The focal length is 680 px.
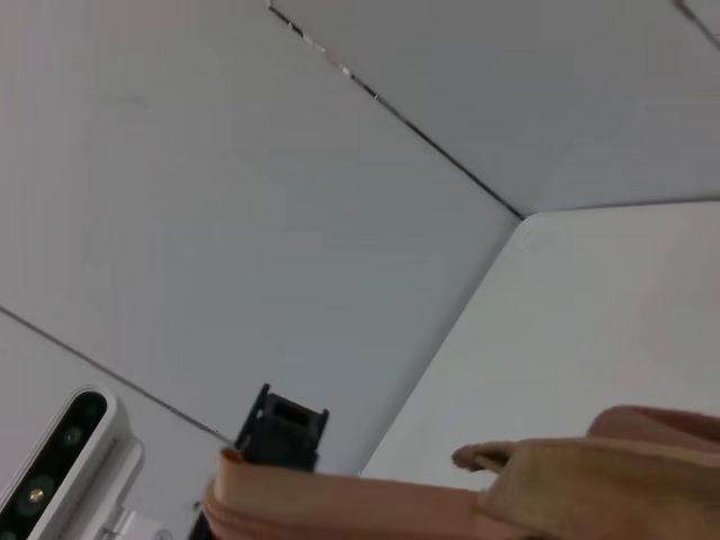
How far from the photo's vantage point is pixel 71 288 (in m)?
0.710

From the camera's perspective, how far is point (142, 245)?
72.9 cm

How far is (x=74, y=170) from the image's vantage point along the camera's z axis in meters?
0.702

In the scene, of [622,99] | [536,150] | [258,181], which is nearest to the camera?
[622,99]

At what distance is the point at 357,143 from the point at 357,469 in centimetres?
38.5

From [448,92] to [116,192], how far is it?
0.356 meters

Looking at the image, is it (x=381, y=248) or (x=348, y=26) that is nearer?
(x=348, y=26)

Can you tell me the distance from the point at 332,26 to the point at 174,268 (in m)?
0.304

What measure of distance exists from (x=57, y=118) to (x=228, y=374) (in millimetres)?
319

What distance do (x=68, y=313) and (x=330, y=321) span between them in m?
0.279

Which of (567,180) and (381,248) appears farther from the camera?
(381,248)

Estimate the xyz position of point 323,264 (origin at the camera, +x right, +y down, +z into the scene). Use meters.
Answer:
(-0.051, -0.008, 0.789)

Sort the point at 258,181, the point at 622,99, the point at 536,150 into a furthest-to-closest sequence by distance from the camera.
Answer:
the point at 258,181, the point at 536,150, the point at 622,99

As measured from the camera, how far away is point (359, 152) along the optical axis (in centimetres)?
79.5

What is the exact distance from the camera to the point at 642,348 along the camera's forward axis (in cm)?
48.6

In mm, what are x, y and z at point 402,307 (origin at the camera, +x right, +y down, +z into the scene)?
(42, 43, 815)

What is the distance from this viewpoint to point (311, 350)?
0.790m

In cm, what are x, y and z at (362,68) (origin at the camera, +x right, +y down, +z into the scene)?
(-0.5, -21.8, 73.2)

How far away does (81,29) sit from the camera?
69.3 centimetres

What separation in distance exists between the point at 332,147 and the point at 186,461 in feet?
1.271

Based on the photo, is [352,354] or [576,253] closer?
[576,253]

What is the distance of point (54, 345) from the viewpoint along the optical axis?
2.325 feet

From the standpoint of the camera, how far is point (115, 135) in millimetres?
712
